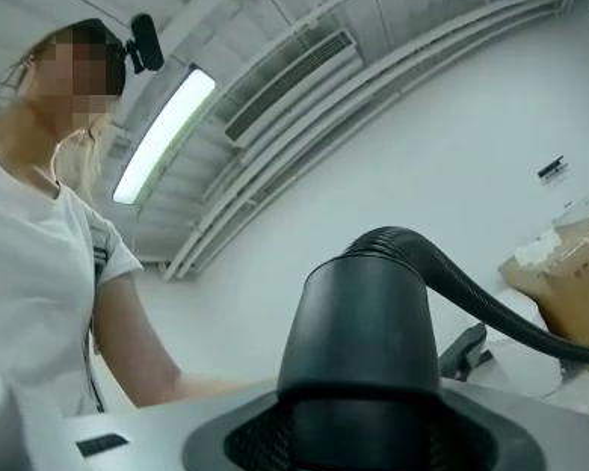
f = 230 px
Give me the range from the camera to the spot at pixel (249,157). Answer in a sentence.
From where the picture was taken, the spot at pixel (249,157) is about 2.13 meters away.
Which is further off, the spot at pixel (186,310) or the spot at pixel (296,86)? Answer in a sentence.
Measured from the camera, the farther of the spot at pixel (186,310) and the spot at pixel (296,86) is the spot at pixel (186,310).
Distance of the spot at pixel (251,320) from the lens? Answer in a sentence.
Seen from the camera, the spot at pixel (251,320) lies at a depth of 2.67 meters.
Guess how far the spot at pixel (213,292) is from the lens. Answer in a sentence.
The camera is separated from the spot at pixel (213,292) by 3.07 meters.
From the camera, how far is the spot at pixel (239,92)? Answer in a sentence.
Relative to the camera, the spot at pixel (239,92) sits at a depth of 1.81 meters.
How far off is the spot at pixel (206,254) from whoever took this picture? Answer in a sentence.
The spot at pixel (206,254) has a depth from the camera of 3.09 meters.
